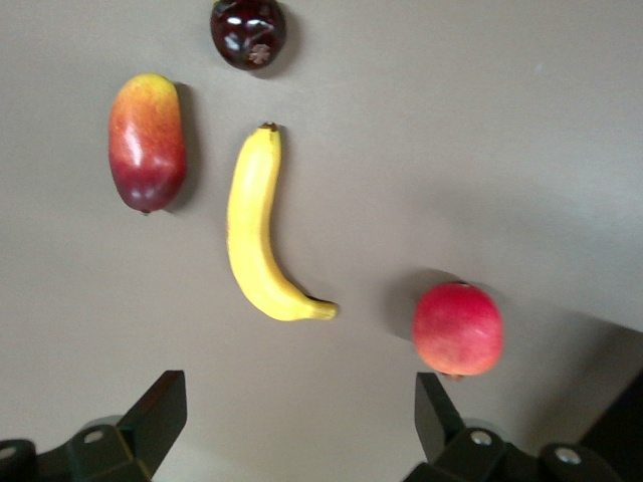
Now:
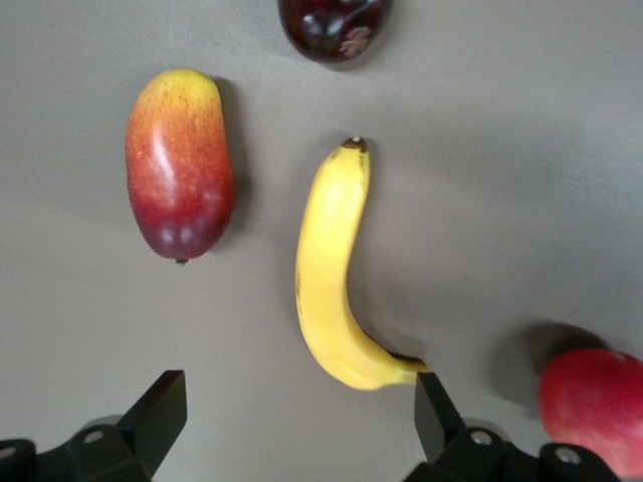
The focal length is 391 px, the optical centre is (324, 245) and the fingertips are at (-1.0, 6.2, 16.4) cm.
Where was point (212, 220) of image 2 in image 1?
[167, 180]
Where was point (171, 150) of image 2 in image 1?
[138, 125]
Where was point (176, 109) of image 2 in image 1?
[143, 98]
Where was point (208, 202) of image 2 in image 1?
[164, 165]
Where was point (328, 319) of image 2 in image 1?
[251, 259]
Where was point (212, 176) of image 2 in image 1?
[167, 146]
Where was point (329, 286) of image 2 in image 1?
[250, 232]
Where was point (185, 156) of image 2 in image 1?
[148, 130]
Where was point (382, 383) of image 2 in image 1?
[298, 317]
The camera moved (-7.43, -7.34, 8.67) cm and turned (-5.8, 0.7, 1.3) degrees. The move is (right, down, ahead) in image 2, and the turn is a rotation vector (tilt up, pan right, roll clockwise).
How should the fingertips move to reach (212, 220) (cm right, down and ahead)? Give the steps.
Match in image 1: (167, 180)
Lens distortion: small
Without the rotation = (167, 180) rotated by (5.8, -0.7, -1.3) degrees = (156, 142)
Disparity in y = 142 − 220 = -78 px
Pixels from centre = 142 − 245 = -103 px
Depth = (focal length × move down − pixels from centre × move ahead) ÷ disparity = (391 × (-7.34) − (-103) × 8.67) ÷ (-78) = (-2869.94 − (-893.01)) ÷ (-78) = -1976.93 ÷ (-78) = 25.3 cm
Right of the camera = (x − centre x) × depth ÷ focal length = (212 − 324) × 25.3 ÷ 391 = -7.2 cm
Down from the camera = (y − centre y) × depth ÷ focal length = (220 − 245) × 25.3 ÷ 391 = -1.6 cm
From the fingertips = (right, down, depth) − fingertips = (-7.2, -1.6, 25.3) − (-1.0, 6.2, 16.4) = (-6.2, -7.8, 8.9) cm
Between the fingers? no
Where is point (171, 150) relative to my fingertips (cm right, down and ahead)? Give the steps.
Match in image 1: (138, 125)
Lens distortion: small
Without the rotation = (138, 125) rotated by (5.8, -0.7, -1.3) degrees = (122, 84)
Disparity in y = 84 − 150 = -66 px
Pixels from centre = 84 − 245 = -161 px
Depth = (focal length × move down − pixels from centre × move ahead) ÷ disparity = (391 × (-7.34) − (-161) × 8.67) ÷ (-66) = (-2869.94 − (-1395.87)) ÷ (-66) = -1474.07 ÷ (-66) = 22.3 cm
Right of the camera = (x − centre x) × depth ÷ focal length = (171 − 324) × 22.3 ÷ 391 = -8.7 cm
Down from the camera = (y − centre y) × depth ÷ focal length = (150 − 245) × 22.3 ÷ 391 = -5.4 cm
From the fingertips = (right, down, depth) − fingertips = (-8.7, -5.4, 22.3) − (-1.0, 6.2, 16.4) = (-7.7, -11.6, 5.9) cm
Between the fingers? no
